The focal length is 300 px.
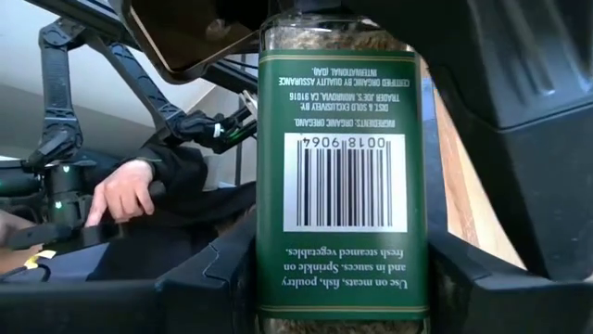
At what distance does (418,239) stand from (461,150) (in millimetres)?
295

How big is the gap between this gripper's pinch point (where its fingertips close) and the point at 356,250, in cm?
3.6

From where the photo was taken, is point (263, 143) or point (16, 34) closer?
point (263, 143)

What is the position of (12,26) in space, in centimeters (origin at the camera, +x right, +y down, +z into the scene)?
(-125.5, -60.9, 129.4)

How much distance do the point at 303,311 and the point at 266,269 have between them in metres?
0.01

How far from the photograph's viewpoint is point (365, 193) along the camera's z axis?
0.07 meters

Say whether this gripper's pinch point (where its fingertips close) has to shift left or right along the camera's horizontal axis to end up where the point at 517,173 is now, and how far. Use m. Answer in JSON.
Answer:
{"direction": "right", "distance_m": 0.029}

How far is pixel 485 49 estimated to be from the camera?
5.0 cm

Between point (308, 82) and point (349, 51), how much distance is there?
0.01 m

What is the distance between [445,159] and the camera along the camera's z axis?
34.0 centimetres

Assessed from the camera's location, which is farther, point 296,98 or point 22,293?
point 296,98

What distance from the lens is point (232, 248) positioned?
0.238 ft

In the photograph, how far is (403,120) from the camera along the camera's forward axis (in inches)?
3.00

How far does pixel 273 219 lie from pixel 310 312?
0.02 meters

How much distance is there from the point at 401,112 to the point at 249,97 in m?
0.47

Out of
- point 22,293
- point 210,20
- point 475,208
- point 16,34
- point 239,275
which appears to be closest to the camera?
point 22,293

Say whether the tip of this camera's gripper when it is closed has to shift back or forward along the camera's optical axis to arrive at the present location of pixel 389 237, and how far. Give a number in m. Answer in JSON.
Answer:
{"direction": "back", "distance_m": 0.036}

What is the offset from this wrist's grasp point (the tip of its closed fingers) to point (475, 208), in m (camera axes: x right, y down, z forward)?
(0.168, 0.024, 0.197)

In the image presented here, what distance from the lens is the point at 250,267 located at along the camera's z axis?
0.07 metres

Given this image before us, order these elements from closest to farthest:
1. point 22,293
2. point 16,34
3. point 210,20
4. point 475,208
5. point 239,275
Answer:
1. point 22,293
2. point 239,275
3. point 210,20
4. point 475,208
5. point 16,34

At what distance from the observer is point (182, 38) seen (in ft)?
0.31

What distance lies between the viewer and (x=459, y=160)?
328 millimetres

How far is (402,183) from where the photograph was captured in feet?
0.24

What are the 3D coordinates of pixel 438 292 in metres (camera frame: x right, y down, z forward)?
(0.032, 0.029, 0.070)

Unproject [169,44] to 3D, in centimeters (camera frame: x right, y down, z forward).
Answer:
(-4.1, -3.8, 9.2)

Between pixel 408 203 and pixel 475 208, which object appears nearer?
pixel 408 203
